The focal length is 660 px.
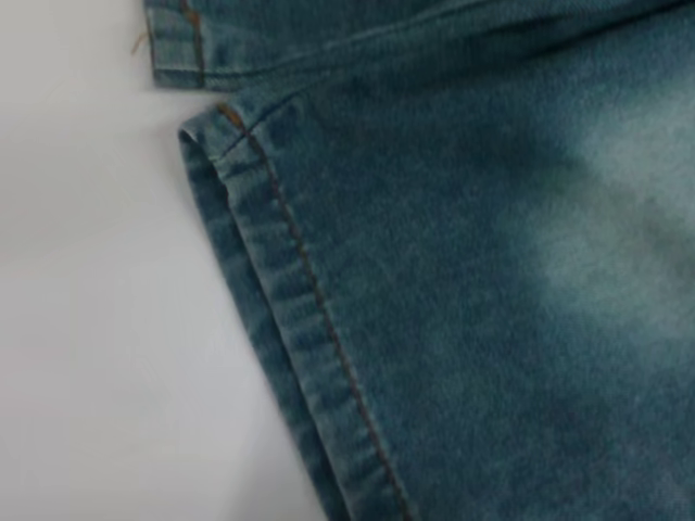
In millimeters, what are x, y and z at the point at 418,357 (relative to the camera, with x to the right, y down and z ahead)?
(26, 31, 216)

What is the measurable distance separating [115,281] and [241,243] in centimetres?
4.3

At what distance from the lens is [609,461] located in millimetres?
214

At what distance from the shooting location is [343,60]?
21.4 cm

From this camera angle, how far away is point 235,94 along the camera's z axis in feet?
0.698

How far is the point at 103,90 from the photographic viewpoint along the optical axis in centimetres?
22.3

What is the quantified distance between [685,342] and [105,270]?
0.191 m

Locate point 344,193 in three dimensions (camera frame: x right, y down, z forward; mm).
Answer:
(2, -23, 218)

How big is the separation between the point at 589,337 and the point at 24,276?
0.186 m

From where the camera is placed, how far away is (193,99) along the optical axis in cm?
22.4

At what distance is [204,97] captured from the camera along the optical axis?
22.4cm

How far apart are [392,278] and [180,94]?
94 mm

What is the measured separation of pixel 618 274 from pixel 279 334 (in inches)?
4.44

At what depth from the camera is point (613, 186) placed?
0.712ft

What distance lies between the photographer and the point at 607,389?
0.709ft

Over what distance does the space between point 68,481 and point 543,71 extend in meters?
0.200

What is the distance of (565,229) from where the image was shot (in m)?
0.218

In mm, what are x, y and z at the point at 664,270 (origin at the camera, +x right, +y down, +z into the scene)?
(106, 2, 219)
